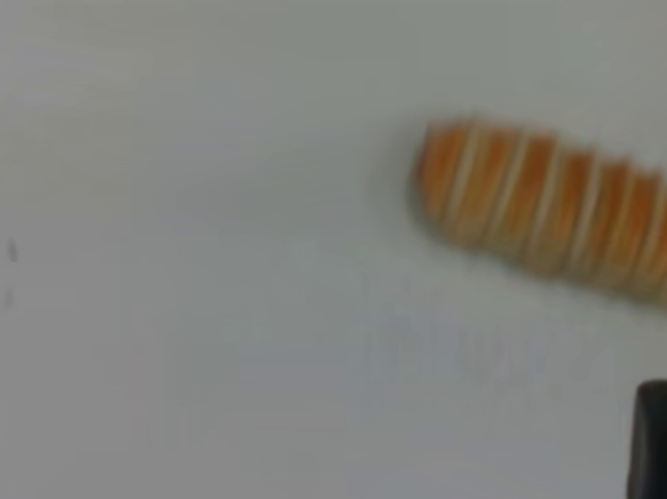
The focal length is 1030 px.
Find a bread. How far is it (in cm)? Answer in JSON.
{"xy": [551, 207], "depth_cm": 39.8}
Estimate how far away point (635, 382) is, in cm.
41.7
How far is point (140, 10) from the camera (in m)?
0.449
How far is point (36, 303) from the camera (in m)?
0.381
